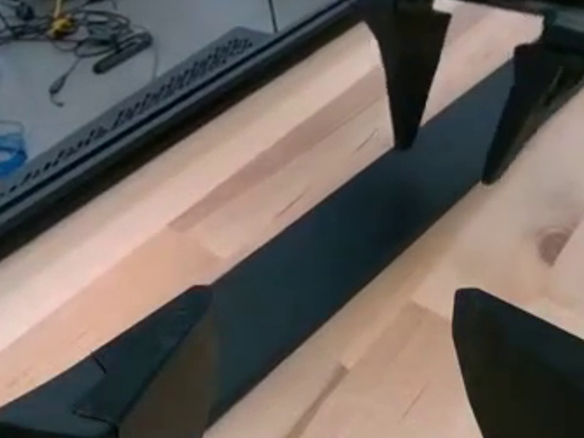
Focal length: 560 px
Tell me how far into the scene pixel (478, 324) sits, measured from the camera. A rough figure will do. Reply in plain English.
Pixel (478, 324) sits 9 centimetres from the camera.
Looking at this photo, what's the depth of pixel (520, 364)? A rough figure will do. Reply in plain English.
From the viewpoint of this photo, pixel (520, 364) is 8 centimetres away.
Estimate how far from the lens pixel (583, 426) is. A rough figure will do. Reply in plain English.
The camera's distance to pixel (583, 426) comes out to 7 centimetres.
